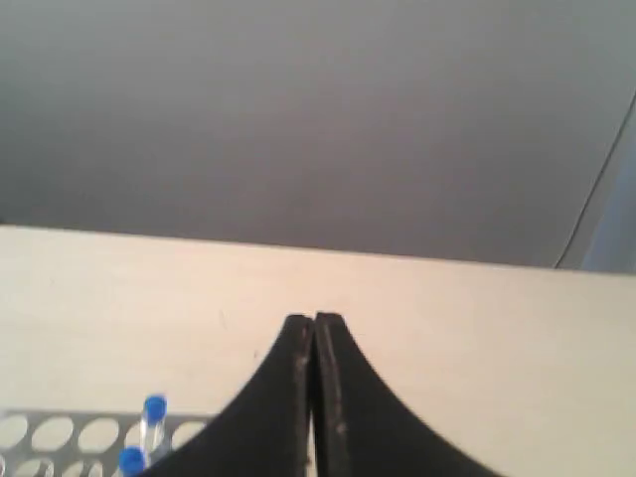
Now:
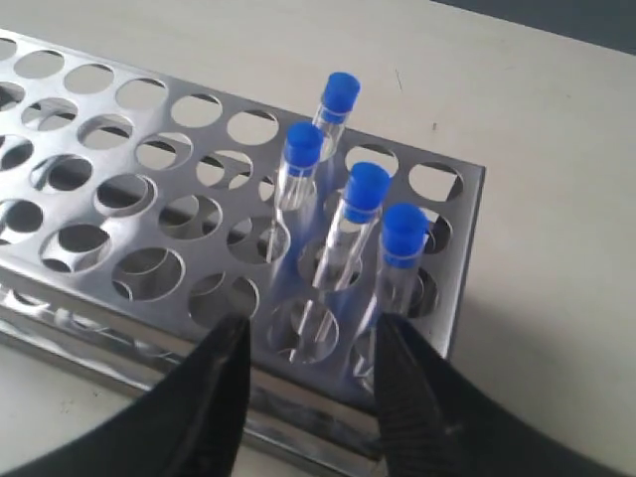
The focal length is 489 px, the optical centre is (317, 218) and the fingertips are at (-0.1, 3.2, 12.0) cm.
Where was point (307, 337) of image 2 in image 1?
out of view
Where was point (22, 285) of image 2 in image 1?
out of view
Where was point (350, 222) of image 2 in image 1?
out of view
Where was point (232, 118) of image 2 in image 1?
[82, 430]
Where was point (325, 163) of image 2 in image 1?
[157, 450]
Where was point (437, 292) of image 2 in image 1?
out of view
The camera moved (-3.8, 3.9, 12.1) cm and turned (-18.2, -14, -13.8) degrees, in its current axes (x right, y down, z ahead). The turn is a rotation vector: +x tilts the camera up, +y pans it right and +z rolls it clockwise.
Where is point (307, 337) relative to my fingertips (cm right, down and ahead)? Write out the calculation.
Match in image 1: out of view, so can't triangulate
Depth by eye ≈ 14.5 cm
Right of the camera = (x - centre x) · depth / focal length = (307 - 317) · 14.5 / 489 = -0.3 cm
Down from the camera = (y - centre y) · depth / focal length = (337 - 218) · 14.5 / 489 = 3.5 cm
From the fingertips = (right, down, depth) - fingertips = (-0.3, 3.5, 14.5) - (-0.1, 3.2, 12.0) = (-0.2, 0.3, 2.5) cm
Would closing now pinch that exact spot? no
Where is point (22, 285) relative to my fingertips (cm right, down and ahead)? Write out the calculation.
Match in image 1: out of view, so can't triangulate
Depth by eye ≈ 15.5 cm
Right of the camera ≈ -9.2 cm
Down from the camera ≈ 2.1 cm
From the fingertips = (right, down, depth) - fingertips = (-9.2, 2.1, 15.5) - (-0.1, 3.2, 12.0) = (-9.1, -1.1, 3.5) cm
Would closing now pinch that exact spot? no
